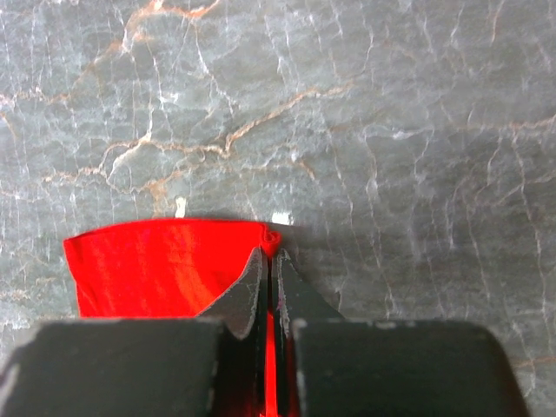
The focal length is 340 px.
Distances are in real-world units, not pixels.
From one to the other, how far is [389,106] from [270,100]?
5.0cm

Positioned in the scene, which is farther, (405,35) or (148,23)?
(148,23)

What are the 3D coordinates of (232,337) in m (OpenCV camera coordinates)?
(-0.005, 0.016, 0.041)

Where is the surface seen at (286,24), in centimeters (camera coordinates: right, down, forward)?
(0.4, -7.8, 14.3)

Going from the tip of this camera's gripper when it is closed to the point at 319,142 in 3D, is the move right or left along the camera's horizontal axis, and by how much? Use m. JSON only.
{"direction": "right", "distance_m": 0.020}

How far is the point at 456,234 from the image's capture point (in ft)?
0.41

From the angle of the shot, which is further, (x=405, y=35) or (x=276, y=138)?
(x=276, y=138)

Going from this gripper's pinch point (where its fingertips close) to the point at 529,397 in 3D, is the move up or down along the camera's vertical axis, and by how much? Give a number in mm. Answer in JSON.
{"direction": "down", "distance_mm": 47}

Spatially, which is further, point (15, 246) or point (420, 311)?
point (15, 246)

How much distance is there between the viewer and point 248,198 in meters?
0.16

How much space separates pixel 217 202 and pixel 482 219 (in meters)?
0.11

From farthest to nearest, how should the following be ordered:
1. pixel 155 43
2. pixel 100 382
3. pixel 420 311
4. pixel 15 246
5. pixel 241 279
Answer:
pixel 15 246
pixel 155 43
pixel 420 311
pixel 241 279
pixel 100 382

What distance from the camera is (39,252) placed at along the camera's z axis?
22.0 centimetres

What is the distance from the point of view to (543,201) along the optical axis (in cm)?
11.4

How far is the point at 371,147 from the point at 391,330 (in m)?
0.11

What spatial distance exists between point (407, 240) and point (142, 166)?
136 mm

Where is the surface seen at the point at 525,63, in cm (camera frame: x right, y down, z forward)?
(8.3, -4.9, 11.3)

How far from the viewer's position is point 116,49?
0.590 feet

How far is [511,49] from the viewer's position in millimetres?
114

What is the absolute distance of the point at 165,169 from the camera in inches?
6.86

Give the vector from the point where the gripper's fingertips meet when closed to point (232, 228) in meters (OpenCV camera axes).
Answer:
(-0.019, -0.012, 0.011)

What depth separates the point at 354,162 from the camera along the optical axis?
0.450 feet

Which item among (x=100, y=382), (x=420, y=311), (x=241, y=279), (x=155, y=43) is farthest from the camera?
(x=155, y=43)

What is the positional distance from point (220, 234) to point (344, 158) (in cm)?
6.8

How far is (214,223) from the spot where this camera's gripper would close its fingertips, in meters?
0.03

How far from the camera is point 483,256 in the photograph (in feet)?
0.40
